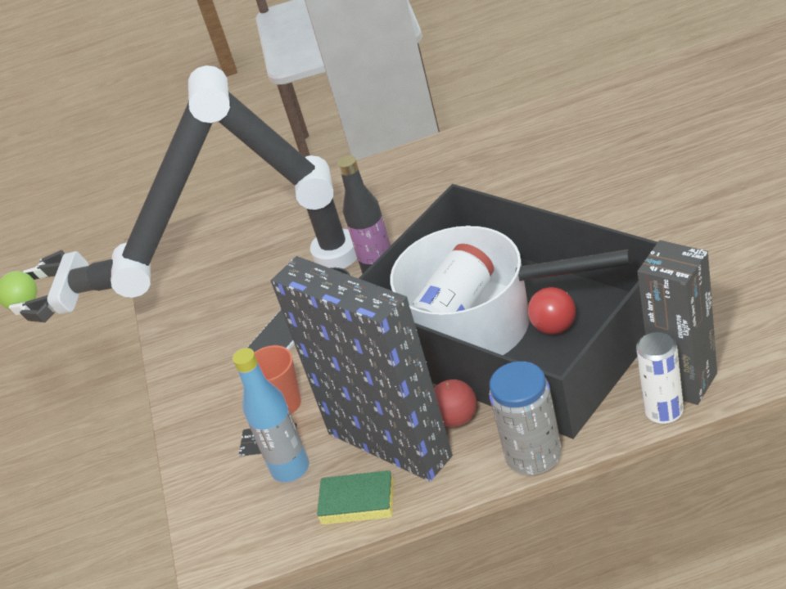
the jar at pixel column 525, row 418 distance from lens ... 167 centimetres
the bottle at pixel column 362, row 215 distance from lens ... 204 centimetres
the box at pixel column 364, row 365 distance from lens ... 168 centimetres
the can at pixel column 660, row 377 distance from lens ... 170 centimetres
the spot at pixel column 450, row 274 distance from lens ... 192 centimetres
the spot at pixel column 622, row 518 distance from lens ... 271 centimetres
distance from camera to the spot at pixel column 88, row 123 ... 445 centimetres
